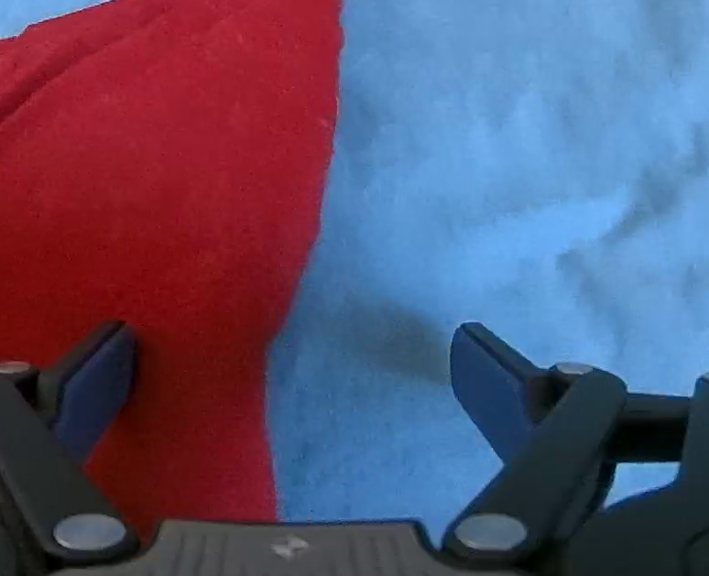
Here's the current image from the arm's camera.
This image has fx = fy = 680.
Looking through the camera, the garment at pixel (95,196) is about 17 centimetres away.
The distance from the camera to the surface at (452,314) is 17 centimetres.
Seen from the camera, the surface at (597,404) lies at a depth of 9 centimetres.
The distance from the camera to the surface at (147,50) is 19 centimetres.
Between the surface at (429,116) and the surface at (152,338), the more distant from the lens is the surface at (429,116).
